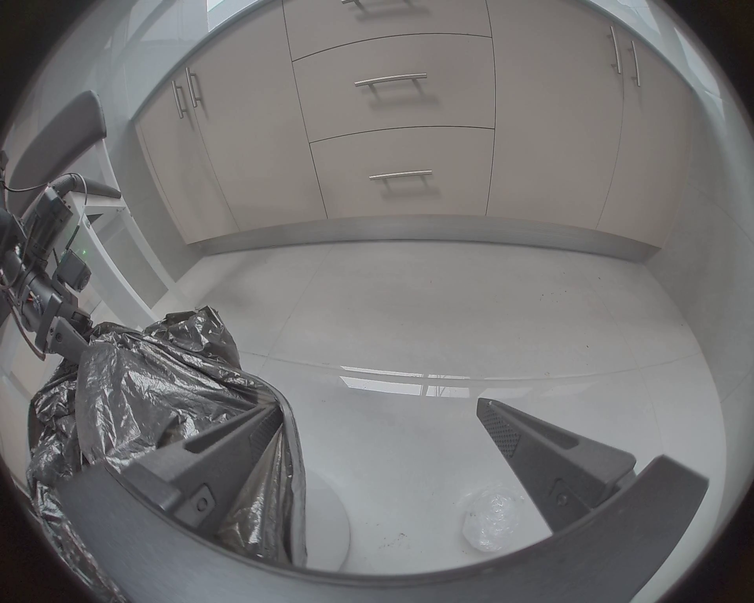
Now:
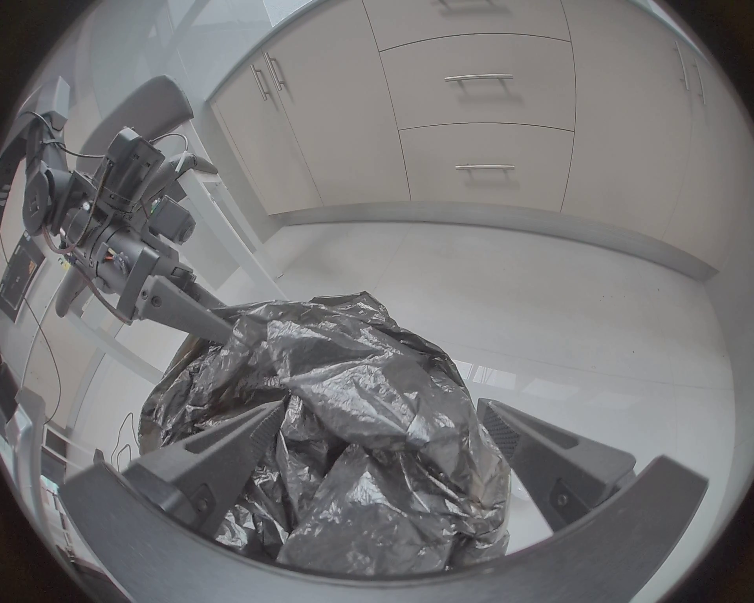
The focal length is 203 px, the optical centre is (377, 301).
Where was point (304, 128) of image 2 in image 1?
[217, 147]
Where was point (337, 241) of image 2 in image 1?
[255, 269]
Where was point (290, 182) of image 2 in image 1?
[205, 207]
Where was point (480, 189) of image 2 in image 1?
[398, 200]
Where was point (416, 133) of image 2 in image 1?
[328, 145]
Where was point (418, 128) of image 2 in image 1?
[329, 140]
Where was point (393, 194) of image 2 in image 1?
[309, 213]
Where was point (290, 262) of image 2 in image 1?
[205, 296]
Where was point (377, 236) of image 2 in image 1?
[297, 260]
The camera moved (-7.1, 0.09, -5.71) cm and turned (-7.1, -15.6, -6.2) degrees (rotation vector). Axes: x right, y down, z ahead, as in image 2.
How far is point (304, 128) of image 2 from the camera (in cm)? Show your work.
In image 1: (217, 147)
Lens distortion: too large to triangulate
Depth ≈ 53.4 cm
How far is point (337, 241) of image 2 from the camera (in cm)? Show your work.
In image 1: (255, 269)
Lens distortion: too large to triangulate
Depth ≈ 78.1 cm
